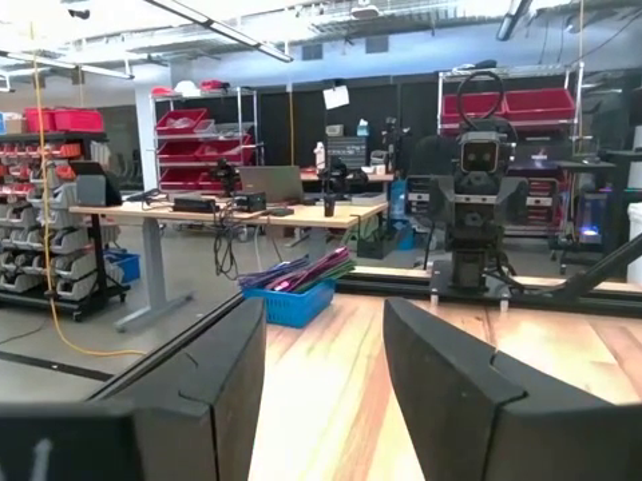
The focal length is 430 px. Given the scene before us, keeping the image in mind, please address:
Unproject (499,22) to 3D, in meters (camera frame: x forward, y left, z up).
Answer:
(4.761, -1.894, 2.332)

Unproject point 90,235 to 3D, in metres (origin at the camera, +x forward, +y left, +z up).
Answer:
(2.883, 1.600, 0.032)

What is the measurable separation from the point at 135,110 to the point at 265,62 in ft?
5.761

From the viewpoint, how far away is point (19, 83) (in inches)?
198.24

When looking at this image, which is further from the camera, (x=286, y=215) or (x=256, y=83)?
(x=256, y=83)

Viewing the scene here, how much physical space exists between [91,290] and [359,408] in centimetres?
295.3

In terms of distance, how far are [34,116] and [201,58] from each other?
10.119 ft

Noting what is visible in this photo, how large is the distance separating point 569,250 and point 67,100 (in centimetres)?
575.2

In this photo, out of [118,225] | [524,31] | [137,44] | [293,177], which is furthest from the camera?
[137,44]

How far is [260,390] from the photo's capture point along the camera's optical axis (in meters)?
0.093

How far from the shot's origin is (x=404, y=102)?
476.0cm

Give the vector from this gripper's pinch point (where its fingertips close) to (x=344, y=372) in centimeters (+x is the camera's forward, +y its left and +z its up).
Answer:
(41.2, -2.5, -13.8)

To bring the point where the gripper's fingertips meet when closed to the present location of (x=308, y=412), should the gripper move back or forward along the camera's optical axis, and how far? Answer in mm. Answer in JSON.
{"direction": "forward", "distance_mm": 333}

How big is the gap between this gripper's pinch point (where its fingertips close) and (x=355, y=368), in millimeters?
446

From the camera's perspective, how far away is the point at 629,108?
12.299 feet

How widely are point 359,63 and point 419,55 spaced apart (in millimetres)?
673

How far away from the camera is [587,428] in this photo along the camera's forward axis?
1.83 inches

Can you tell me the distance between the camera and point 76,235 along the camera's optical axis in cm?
278.1

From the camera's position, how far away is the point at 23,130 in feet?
8.876

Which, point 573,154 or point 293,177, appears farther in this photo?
point 573,154

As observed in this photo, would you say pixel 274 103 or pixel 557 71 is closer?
pixel 557 71

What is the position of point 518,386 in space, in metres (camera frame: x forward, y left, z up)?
(0.065, -0.029, -0.021)

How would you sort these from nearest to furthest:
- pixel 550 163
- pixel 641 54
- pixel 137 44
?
pixel 550 163
pixel 641 54
pixel 137 44

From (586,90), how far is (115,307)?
14.861ft

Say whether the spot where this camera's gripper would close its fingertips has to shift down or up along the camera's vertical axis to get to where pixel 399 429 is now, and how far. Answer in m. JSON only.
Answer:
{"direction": "down", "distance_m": 0.161}

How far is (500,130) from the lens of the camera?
0.628 metres

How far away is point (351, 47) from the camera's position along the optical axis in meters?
5.103
